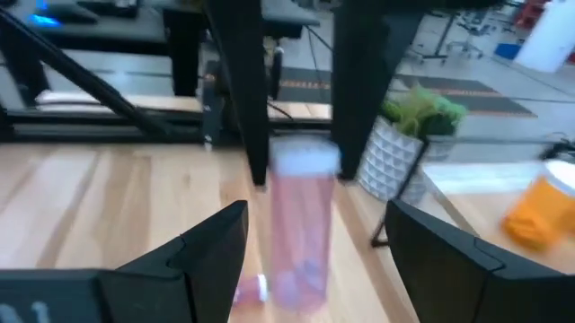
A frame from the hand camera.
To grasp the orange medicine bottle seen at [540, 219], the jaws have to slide right.
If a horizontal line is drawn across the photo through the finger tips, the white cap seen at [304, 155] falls above it.
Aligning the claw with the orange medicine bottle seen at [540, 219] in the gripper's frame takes 18.8 cm right and 6.8 cm down.
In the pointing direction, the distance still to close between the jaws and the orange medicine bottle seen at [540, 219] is 10.5 cm.
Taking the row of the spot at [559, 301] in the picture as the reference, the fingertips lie above it.
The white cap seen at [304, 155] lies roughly 2.6 cm from the fingertips.
